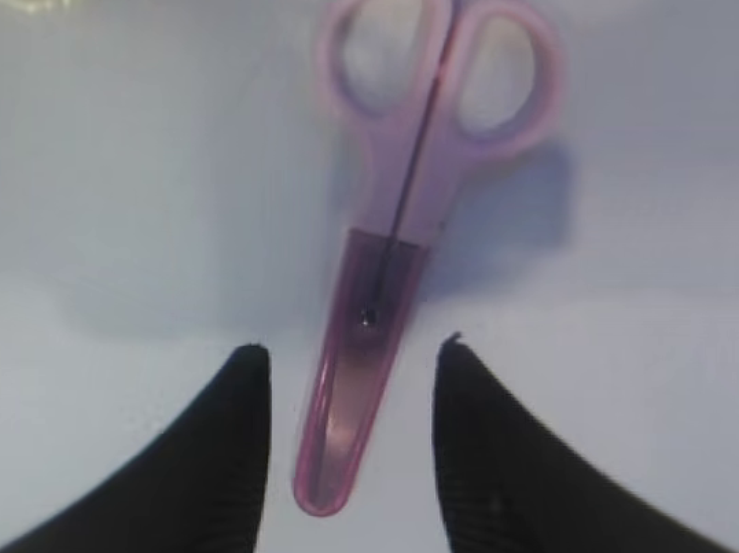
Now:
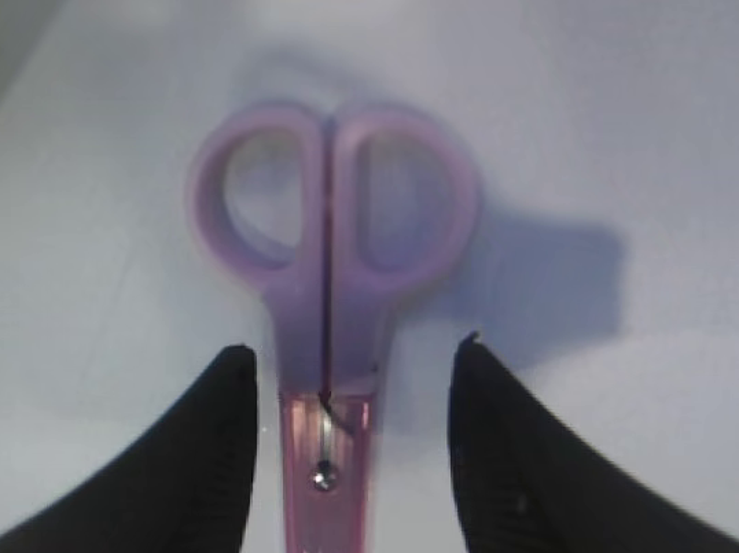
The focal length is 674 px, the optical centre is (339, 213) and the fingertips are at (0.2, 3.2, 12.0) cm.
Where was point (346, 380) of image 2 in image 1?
[415, 228]
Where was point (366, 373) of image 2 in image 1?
[433, 226]
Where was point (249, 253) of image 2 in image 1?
[355, 100]
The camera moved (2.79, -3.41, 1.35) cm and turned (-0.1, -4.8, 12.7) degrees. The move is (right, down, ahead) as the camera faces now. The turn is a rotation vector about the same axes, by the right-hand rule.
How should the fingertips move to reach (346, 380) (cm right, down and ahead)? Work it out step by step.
Match in image 1: (415, 228)
Lens distortion: small
Without the rotation = (415, 228) rotated by (0.1, 4.8, -12.7) degrees = (474, 203)
Parallax in y = 203 - 380 = -177 px
Pixels from centre = 203 - 213 = -10 px
Depth = (focal length * move down - pixels from centre * move ahead) / parallax = (674 * (-3.41) - (-10) * 1.35) / (-177) = (-2298.34 - (-13.5)) / (-177) = -2284.84 / (-177) = 12.9 cm
Right of the camera = (x - centre x) * depth / focal length = (346 - 339) * 12.9 / 674 = 0.1 cm
Down from the camera = (y - centre y) * depth / focal length = (380 - 213) * 12.9 / 674 = 3.2 cm
Offset = (right, down, depth) - fingertips = (0.1, 3.2, 12.9) - (0.2, 3.2, 12.0) = (-0.1, 0.0, 0.9) cm
Would closing now pinch that exact spot? maybe
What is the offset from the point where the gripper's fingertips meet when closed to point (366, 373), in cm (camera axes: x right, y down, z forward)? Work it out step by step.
Match in image 1: (433, 226)
Lens distortion: small
Without the rotation = (433, 226) rotated by (0.1, 4.8, -12.7) degrees = (491, 197)
Parallax in y = 197 - 373 = -176 px
Pixels from centre = 197 - 213 = -16 px
Depth = (focal length * move down - pixels from centre * move ahead) / parallax = (674 * (-3.41) - (-16) * 1.35) / (-176) = (-2298.34 - (-21.6)) / (-176) = -2276.74 / (-176) = 12.9 cm
Right of the camera = (x - centre x) * depth / focal length = (366 - 339) * 12.9 / 674 = 0.5 cm
Down from the camera = (y - centre y) * depth / focal length = (373 - 213) * 12.9 / 674 = 3.1 cm
Offset = (right, down, depth) - fingertips = (0.5, 3.1, 12.9) - (0.2, 3.2, 12.0) = (0.3, -0.1, 0.9) cm
Would closing now pinch that exact spot? maybe
